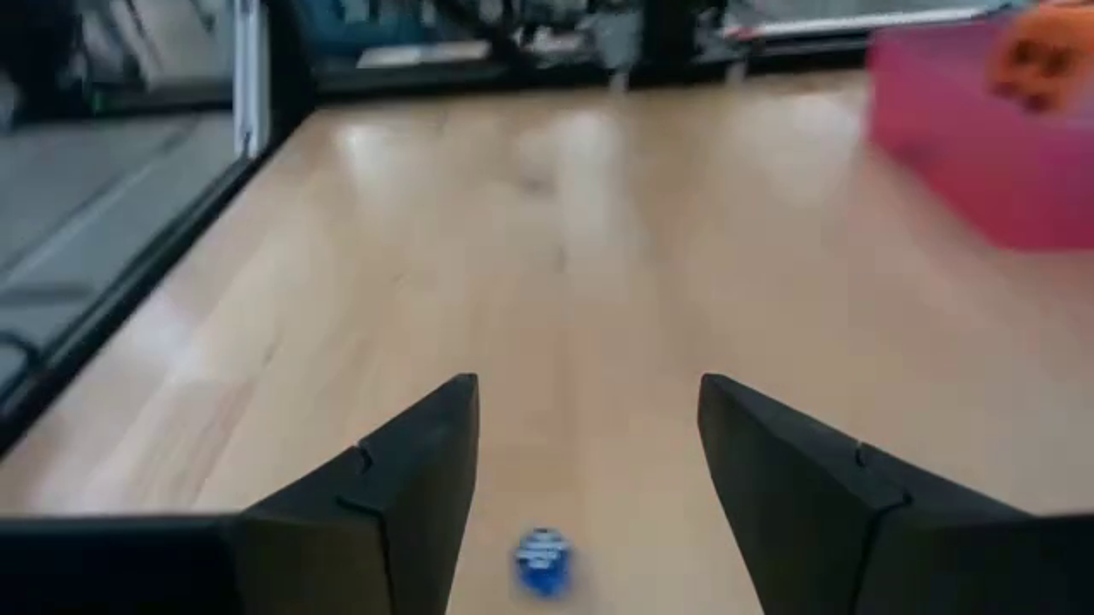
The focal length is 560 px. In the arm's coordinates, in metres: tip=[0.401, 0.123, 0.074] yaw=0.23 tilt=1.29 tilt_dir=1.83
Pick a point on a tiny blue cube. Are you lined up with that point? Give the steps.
Tiny blue cube: at (544, 545)
Spot straight below the gripper: (611, 606)
Offset right in the image ≈ -0.019 m
Offset up in the image ≈ 0.013 m
Image right, in the arm's axes = (cos(yaw), sin(yaw)) = (cos(0.23), sin(0.23)) = (0.974, 0.228)
Image up, in the arm's axes = (-sin(yaw), cos(yaw)) = (-0.228, 0.974)
Move = offset right × image right + offset up × image up = -0.019 × (0.974, 0.228) + 0.013 × (-0.228, 0.974) = (-0.021, 0.008) m
New position = tip + move = (0.401, 0.123) + (-0.021, 0.008) = (0.380, 0.131) m
Distance to move = √((-0.021)² + 0.008²) = 0.022 m
Lined up (within 0.02 m)? 0.022 ≥ 0.02, so no
